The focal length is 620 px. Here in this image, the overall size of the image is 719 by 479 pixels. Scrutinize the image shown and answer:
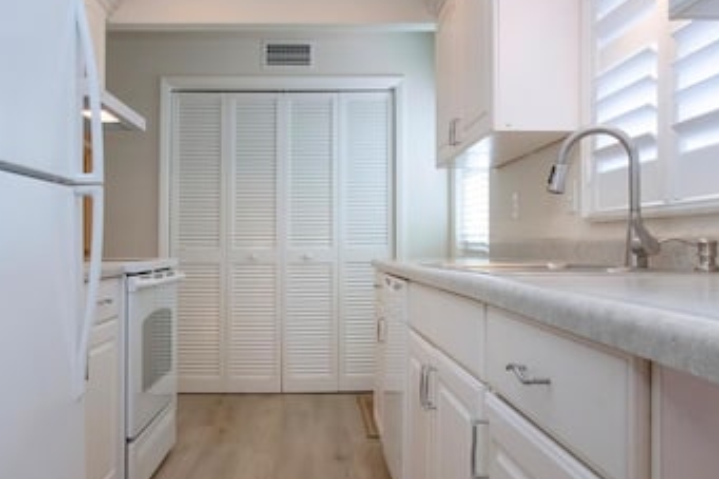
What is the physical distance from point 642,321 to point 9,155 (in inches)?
39.7

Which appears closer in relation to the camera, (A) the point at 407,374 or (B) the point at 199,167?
(A) the point at 407,374

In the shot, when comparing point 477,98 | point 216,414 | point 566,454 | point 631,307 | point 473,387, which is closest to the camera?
point 631,307

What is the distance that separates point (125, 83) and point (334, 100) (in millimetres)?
1433

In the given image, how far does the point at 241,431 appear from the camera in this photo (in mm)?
3321

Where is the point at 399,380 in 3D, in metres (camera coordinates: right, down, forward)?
(0.14, 0.49, 2.15)

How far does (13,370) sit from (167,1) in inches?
112

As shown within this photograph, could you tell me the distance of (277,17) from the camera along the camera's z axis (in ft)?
11.3

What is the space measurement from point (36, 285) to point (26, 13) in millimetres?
498

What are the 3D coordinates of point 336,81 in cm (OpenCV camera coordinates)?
(-16, -108, 428)

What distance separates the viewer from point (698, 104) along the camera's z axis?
1460 mm

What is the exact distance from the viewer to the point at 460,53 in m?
2.62

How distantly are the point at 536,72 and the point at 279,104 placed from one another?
8.23 ft

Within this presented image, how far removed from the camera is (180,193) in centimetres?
426

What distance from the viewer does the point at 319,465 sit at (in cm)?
278

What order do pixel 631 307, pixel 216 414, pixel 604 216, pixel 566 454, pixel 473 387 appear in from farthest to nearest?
pixel 216 414 > pixel 604 216 > pixel 473 387 > pixel 566 454 > pixel 631 307

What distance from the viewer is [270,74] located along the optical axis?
4.28 metres

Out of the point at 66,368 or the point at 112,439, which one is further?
the point at 112,439

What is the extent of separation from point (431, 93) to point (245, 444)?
259 centimetres

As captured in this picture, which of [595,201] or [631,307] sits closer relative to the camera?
[631,307]

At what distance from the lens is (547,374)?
817 millimetres

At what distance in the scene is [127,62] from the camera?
4264 mm

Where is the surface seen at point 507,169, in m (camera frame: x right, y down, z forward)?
(0.68, -0.32, 2.87)
